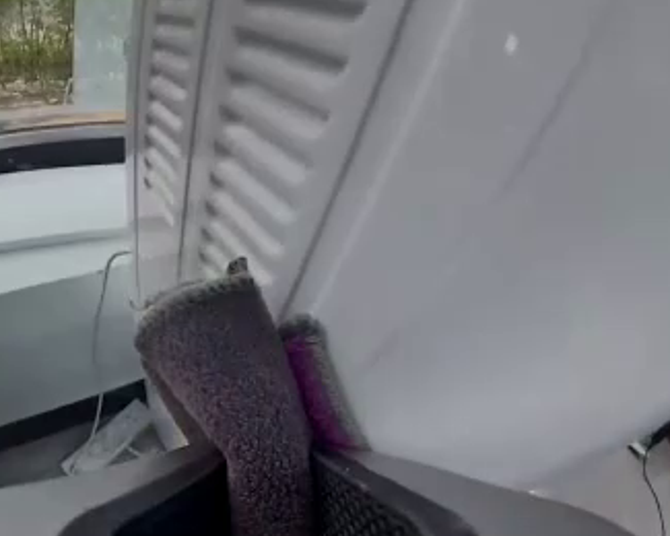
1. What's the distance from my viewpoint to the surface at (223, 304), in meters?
0.086
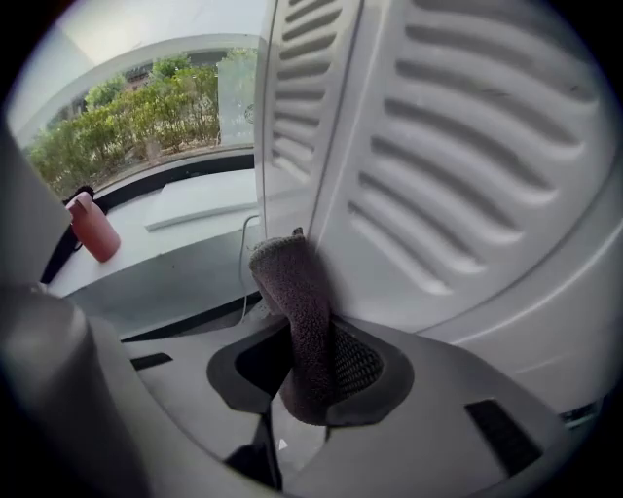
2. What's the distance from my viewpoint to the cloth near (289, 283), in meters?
0.071
